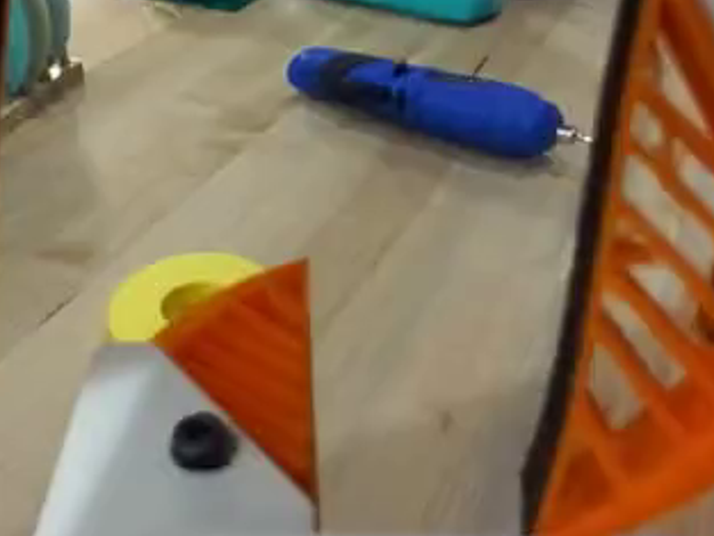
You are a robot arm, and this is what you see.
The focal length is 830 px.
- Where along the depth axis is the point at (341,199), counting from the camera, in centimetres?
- about 52.6 centimetres
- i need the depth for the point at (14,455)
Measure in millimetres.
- about 359 millimetres
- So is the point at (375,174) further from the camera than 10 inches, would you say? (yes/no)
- yes
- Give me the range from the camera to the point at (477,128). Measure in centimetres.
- about 55.7 centimetres
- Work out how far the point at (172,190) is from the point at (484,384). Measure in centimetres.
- about 24.5 centimetres
